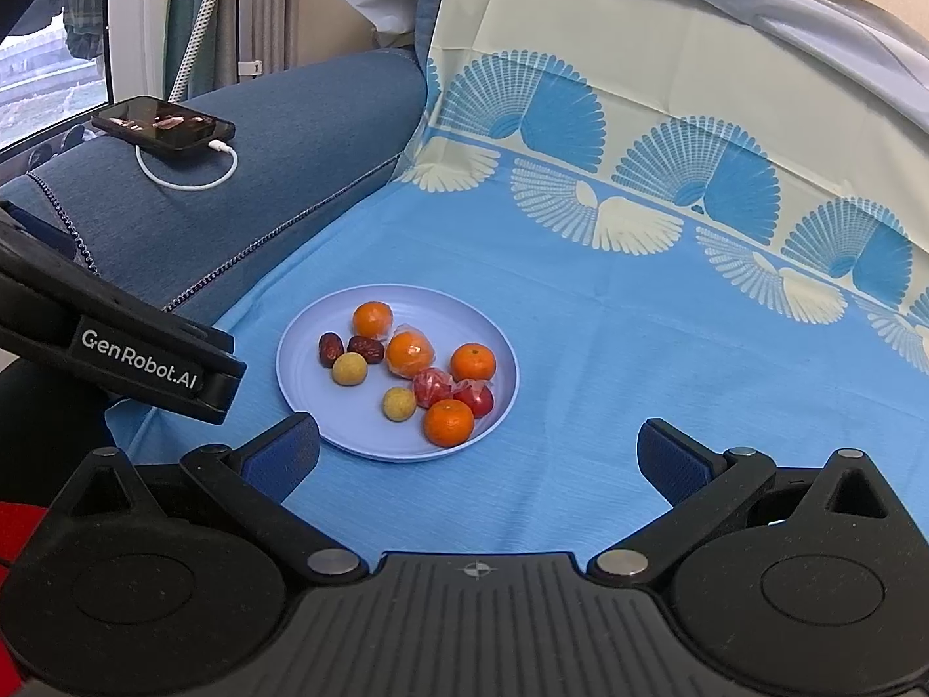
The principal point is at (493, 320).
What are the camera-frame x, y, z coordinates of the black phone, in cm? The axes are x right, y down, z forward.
(-29.6, -16.6, 36.3)

